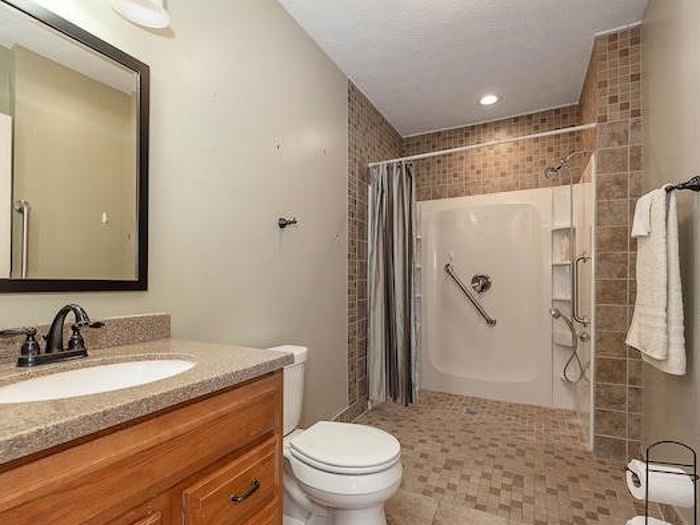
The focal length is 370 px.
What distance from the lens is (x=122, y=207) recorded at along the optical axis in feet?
3.83

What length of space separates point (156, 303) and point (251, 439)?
0.63m

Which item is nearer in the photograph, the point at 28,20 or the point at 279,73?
the point at 28,20

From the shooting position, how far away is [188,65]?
140 centimetres

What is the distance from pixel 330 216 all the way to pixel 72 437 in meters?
1.93

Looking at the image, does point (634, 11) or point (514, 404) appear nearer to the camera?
point (634, 11)

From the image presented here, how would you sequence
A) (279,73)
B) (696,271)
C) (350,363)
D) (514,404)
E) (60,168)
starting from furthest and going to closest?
(514,404) > (350,363) > (279,73) > (696,271) > (60,168)

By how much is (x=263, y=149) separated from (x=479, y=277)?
2278 millimetres

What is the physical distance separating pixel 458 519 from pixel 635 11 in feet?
8.78

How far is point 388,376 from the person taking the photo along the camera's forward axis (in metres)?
2.69

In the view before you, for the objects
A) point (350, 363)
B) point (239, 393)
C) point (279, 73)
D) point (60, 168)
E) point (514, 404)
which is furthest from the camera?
point (514, 404)

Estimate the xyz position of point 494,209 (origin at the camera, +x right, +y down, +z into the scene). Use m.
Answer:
(1.23, -0.45, 3.26)

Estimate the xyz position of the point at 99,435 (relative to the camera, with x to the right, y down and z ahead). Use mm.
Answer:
(-402, 277, 576)

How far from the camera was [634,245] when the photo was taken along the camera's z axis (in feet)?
6.89

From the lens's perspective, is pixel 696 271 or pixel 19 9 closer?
pixel 19 9

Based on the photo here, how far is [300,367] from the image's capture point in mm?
1608

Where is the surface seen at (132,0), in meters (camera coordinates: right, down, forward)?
(-0.68, -0.81, 1.15)

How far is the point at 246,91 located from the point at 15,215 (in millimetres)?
1060

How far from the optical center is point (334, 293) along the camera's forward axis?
7.79 ft

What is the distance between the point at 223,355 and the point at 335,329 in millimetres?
1403

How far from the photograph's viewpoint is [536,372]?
303cm

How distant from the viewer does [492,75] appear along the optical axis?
2.65 meters

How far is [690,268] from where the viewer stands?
1.45 m
